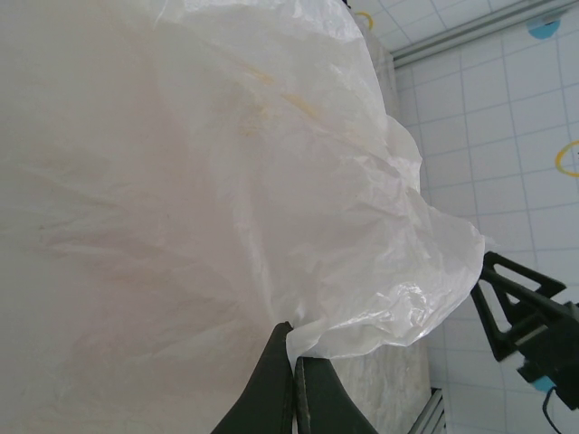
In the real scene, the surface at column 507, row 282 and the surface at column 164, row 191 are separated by 29.7 cm, point to point.
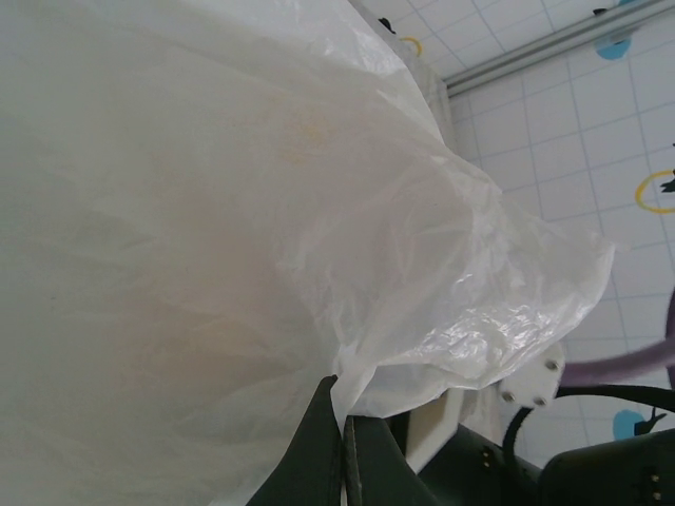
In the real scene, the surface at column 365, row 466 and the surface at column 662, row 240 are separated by 76.5 cm, point to point.
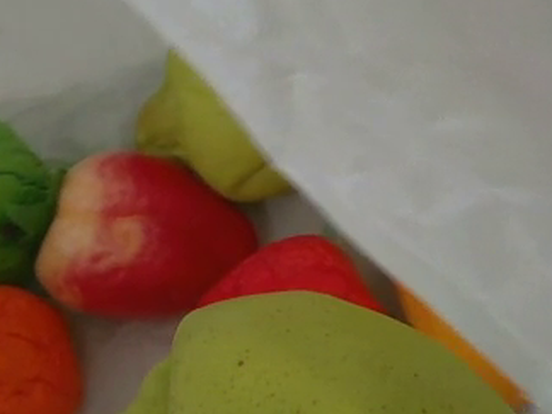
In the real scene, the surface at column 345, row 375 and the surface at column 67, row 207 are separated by 16.6 cm, point to point.
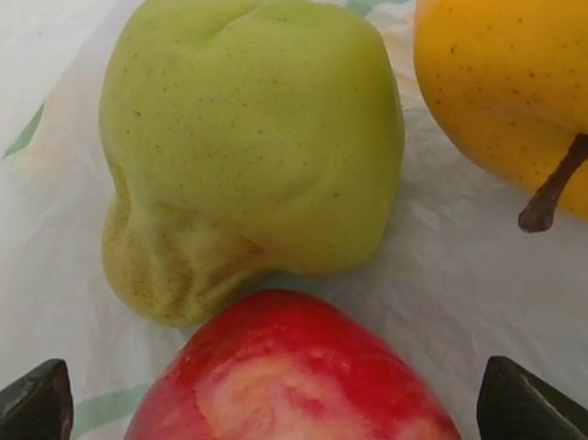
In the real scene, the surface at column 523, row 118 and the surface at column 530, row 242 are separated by 4.4 cm, point to point.
